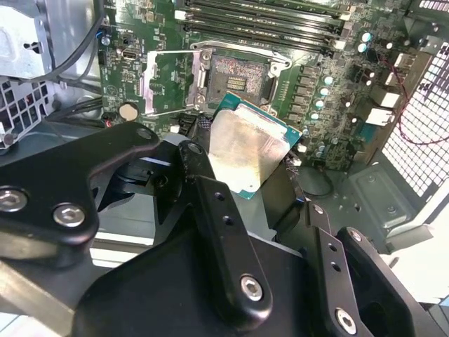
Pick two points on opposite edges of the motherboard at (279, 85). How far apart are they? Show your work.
Real size: about 30.4 cm
Opposite edges: (102, 85), (396, 85)
Size in the image = 396 - 102 = 294 px
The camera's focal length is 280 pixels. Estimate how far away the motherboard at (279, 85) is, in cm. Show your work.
Distance = focal length * real size / size in the image = 280 * 30.4 / 294 = 29.0 cm
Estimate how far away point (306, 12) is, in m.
0.252
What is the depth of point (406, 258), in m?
0.227
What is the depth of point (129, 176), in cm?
10.2
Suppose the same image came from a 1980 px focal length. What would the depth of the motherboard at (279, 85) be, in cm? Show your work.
Distance = focal length * real size / size in the image = 1980 * 30.4 / 294 = 204.7 cm
